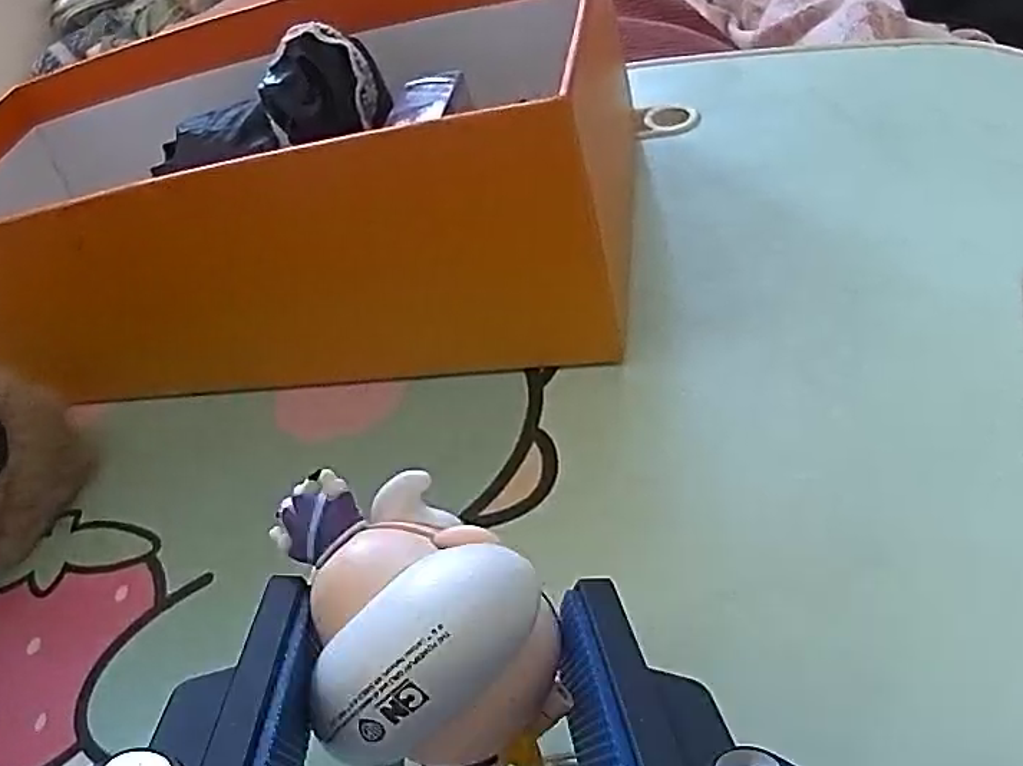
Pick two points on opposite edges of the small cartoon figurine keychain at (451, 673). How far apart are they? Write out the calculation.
Actual size ≈ 3.0 cm
Edge pixels: (312, 704), (559, 650)
Size in pixels = √((559 − 312)² + (704 − 650)²) = 253 px
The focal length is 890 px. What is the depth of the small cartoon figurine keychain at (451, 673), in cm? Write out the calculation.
Distance from the camera = focal length × actual size ÷ size in pixels = 890 × 3.0 ÷ 253 = 10.6 cm
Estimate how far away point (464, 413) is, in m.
0.203
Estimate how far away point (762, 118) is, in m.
0.264
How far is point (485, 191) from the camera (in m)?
0.172
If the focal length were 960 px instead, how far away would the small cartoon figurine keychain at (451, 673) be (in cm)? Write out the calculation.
Distance from the camera = focal length × actual size ÷ size in pixels = 960 × 3.0 ÷ 253 = 11.4 cm
